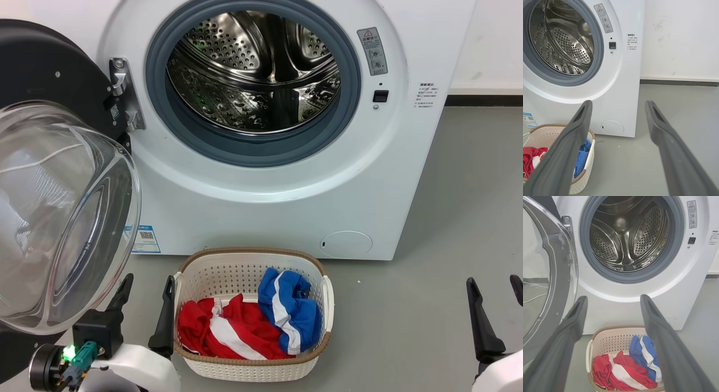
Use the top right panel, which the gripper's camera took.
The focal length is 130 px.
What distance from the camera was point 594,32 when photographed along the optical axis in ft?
1.378

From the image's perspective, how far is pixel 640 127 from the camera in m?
0.779

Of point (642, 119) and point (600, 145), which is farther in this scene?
point (642, 119)

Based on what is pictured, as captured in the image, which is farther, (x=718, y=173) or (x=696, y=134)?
(x=696, y=134)

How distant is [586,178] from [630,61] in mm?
437

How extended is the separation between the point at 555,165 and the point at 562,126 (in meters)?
0.592

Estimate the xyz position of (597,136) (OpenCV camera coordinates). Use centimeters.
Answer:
(-12.9, 20.8, 72.1)

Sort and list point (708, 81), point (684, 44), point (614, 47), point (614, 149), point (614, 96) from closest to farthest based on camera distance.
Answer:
point (614, 47)
point (614, 96)
point (614, 149)
point (684, 44)
point (708, 81)

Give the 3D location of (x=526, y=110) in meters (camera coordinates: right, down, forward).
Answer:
(-0.474, 0.061, 0.651)

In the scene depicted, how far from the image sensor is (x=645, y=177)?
1.837 feet

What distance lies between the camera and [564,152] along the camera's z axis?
6.9 cm

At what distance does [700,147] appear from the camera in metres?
0.676

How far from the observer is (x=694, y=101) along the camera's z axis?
3.162ft

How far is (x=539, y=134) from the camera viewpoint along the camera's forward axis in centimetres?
59.1

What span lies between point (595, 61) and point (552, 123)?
424 mm

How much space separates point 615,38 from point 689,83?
0.891 m

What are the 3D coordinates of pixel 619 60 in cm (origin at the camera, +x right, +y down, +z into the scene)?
(-0.8, -12.9, 46.5)

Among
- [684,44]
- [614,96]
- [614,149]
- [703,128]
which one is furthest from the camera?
[684,44]

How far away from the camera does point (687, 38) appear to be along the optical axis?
3.022 feet

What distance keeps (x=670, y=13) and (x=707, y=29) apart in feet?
0.898

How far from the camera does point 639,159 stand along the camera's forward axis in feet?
2.048

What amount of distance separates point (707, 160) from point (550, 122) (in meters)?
0.777

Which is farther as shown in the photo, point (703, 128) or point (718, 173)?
point (703, 128)
